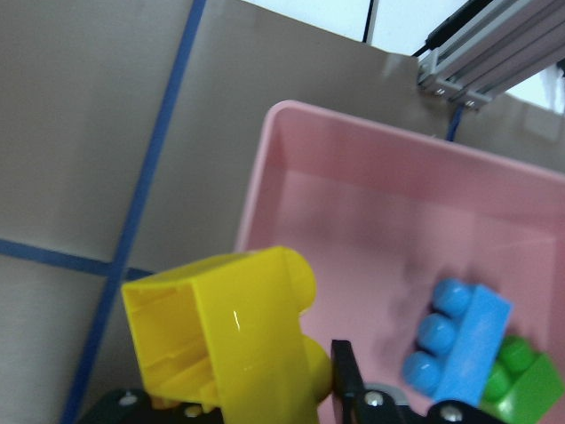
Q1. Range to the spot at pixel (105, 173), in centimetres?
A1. 32.2 cm.

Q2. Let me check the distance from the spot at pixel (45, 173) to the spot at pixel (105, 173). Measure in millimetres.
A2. 41 mm.

